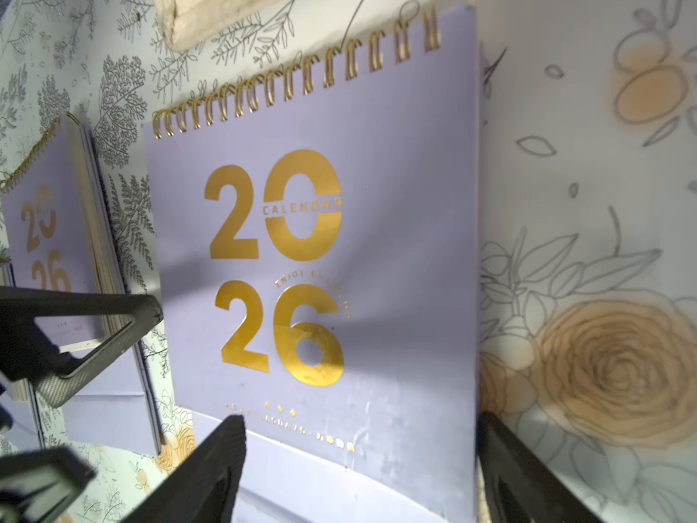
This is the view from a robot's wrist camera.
the spiral binding at (243, 91) L/R: Left.
